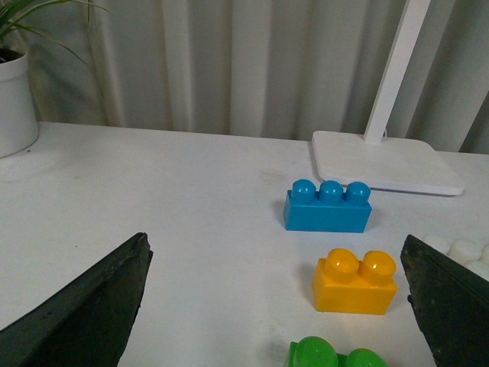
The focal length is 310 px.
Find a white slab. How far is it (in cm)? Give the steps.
Location: (396, 164)
Edge pixels: (314, 156), (452, 169)
Size in the image = sqrt((452 - 314)^2 + (169 - 156)^2) = 139 px
True size: about 22.0 cm
Distance = focal length * true size / size in the image = 310 * 22.0 / 139 = 49.1 cm
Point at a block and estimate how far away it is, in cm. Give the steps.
Location: (350, 286)
Edge pixels: (313, 279), (394, 283)
Size in the image = sqrt((394 - 313)^2 + (283 - 279)^2) = 81 px
True size: about 6.8 cm
Distance = focal length * true size / size in the image = 310 * 6.8 / 81 = 26.0 cm
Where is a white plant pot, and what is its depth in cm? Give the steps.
Location: (19, 129)
Edge pixels: (19, 50), (19, 150)
Size in the image = 150 - 50 = 100 px
True size: about 15.7 cm
Distance = focal length * true size / size in the image = 310 * 15.7 / 100 = 48.7 cm
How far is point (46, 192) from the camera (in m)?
0.406
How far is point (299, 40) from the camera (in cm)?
57.0
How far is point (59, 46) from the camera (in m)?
0.569
